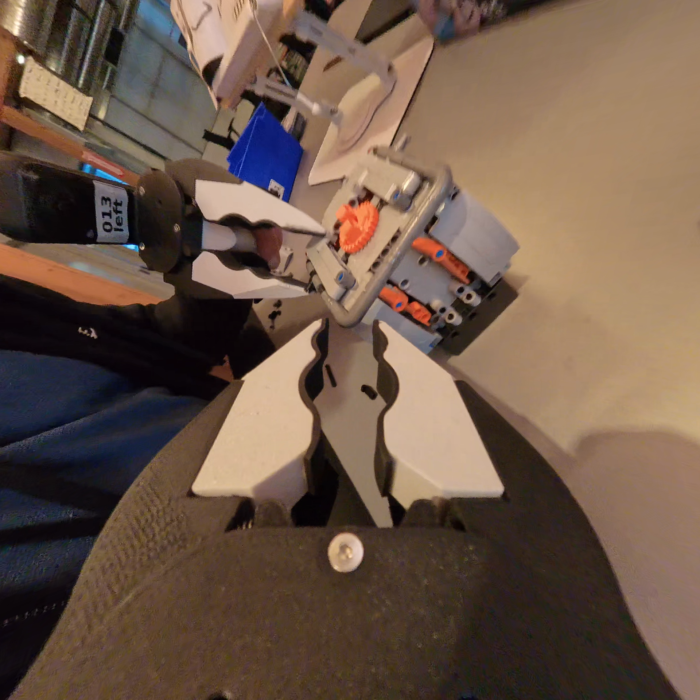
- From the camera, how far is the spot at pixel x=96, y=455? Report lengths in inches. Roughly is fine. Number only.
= 10
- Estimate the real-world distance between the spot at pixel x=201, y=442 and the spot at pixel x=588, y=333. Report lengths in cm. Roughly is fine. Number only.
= 19
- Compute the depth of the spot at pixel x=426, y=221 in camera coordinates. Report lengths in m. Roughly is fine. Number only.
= 0.13
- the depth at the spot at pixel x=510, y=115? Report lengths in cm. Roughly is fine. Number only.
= 24
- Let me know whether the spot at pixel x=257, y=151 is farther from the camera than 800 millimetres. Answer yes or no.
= no
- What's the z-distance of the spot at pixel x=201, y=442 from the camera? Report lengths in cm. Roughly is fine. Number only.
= 7
